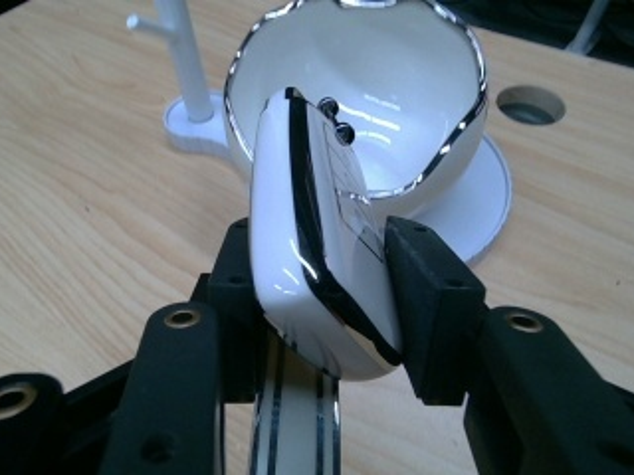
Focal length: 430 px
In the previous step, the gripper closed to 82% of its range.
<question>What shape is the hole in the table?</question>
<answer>Round</answer>
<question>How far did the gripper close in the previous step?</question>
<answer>82% of its range</answer>
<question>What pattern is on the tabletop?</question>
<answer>The tabletop has a light wood-grain pattern.</answer>
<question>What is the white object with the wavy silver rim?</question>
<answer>It is a bowl.</answer>
<question>distance between the spot at (529, 74) and the spot at (468, 305) in cm? Leave out the unit.</question>
<answer>36.1</answer>
